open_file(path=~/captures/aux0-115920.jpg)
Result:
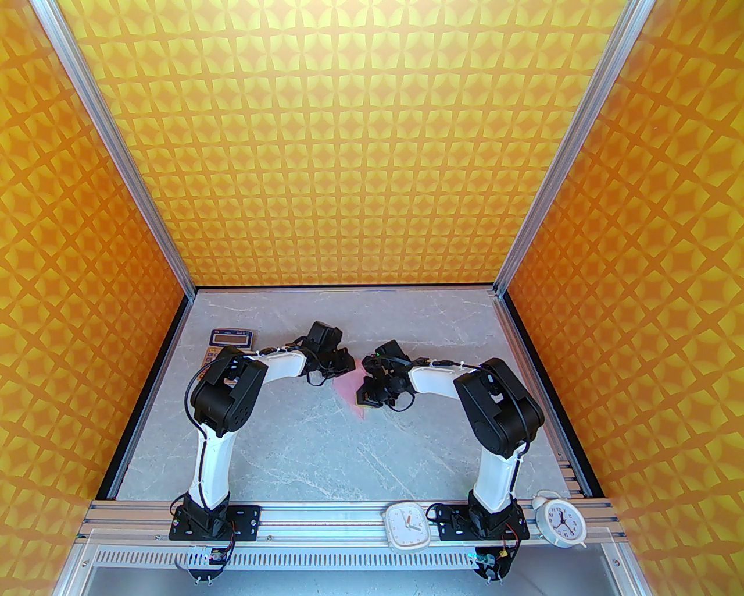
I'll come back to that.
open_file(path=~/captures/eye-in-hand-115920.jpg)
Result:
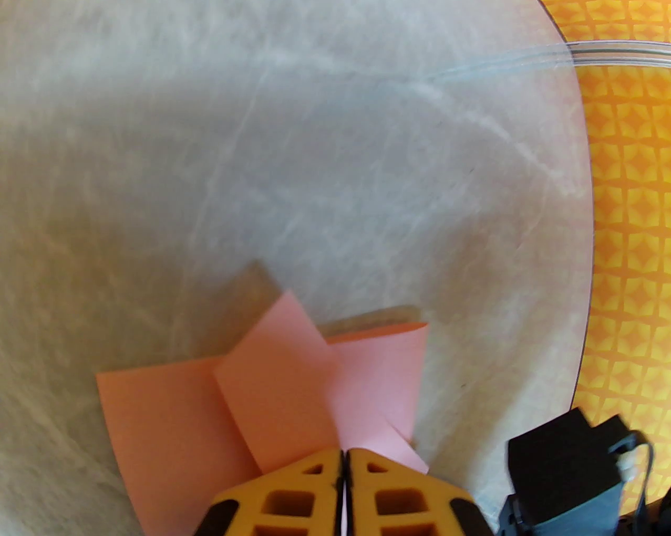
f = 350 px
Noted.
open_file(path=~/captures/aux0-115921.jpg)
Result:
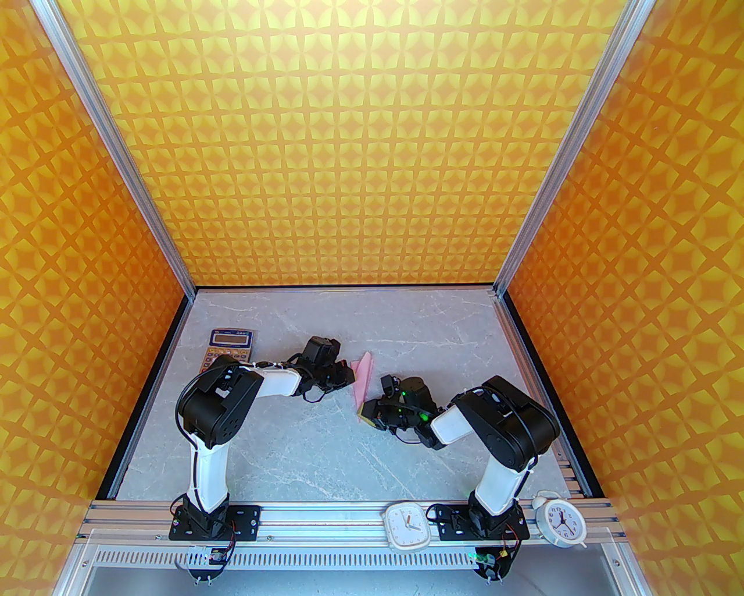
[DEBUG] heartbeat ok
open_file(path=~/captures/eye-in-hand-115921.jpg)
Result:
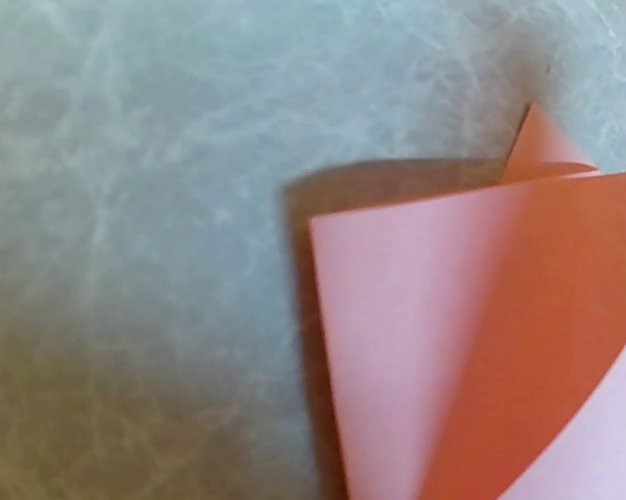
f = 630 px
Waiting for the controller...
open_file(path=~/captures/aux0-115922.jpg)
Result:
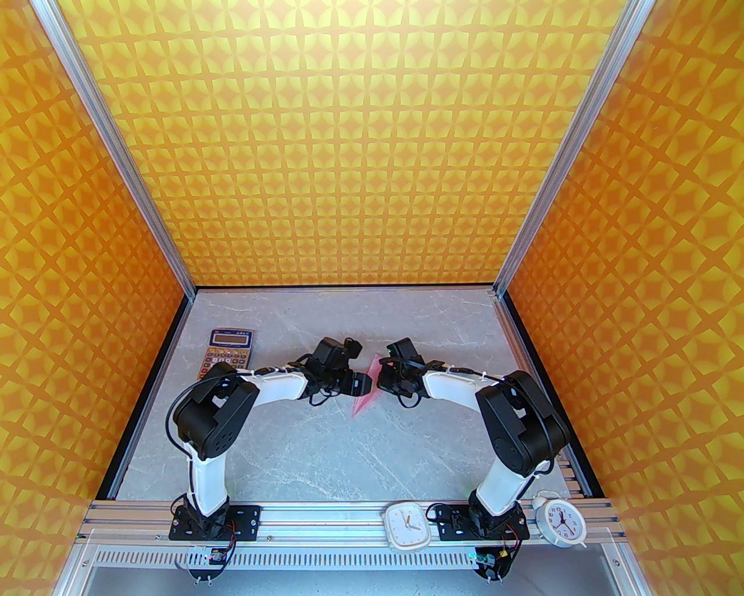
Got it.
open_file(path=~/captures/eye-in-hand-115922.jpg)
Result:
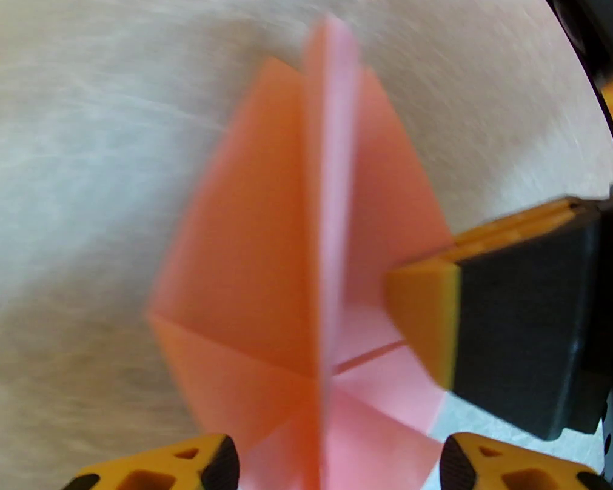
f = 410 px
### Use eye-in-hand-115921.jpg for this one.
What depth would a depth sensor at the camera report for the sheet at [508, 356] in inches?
3.5 in

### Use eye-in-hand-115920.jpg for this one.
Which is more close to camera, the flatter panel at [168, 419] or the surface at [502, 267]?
The flatter panel at [168, 419]

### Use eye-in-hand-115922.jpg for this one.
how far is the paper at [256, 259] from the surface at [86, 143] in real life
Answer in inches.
2.5 in

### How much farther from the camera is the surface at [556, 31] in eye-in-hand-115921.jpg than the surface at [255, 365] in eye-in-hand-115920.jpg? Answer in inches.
1.7 in

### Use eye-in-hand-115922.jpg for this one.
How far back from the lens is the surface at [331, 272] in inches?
5.1 in

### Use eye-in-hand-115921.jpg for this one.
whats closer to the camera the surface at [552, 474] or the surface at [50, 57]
The surface at [50, 57]

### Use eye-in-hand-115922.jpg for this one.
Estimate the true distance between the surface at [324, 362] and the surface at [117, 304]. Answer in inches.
2.6 in

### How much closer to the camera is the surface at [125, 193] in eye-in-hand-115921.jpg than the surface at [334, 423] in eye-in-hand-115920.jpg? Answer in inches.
0.9 in

